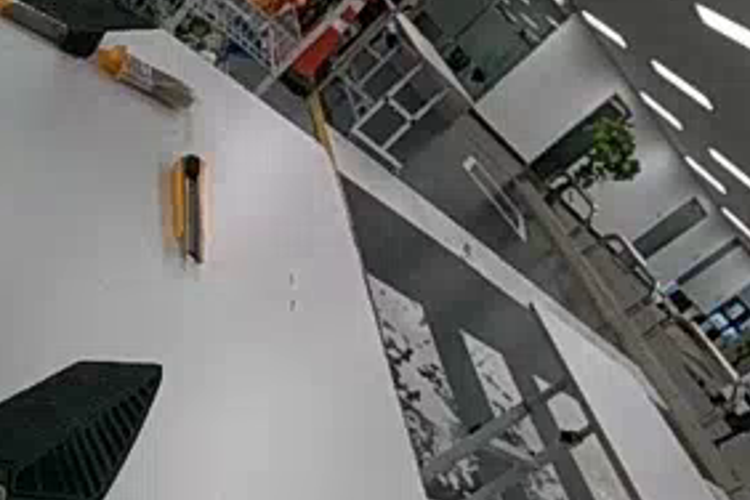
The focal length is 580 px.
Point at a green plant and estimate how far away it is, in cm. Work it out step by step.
Position in the image: (610, 163)
Edges: (596, 122), (608, 179)
Size in pixels = sqrt((608 - 596)^2 + (179 - 122)^2) = 58 px
True size: about 68.7 cm
Depth = focal length * true size / size in pixels = 580 * 68.7 / 58 = 687.0 cm
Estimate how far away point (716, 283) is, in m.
7.420
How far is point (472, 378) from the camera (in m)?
2.659
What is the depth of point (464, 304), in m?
3.290
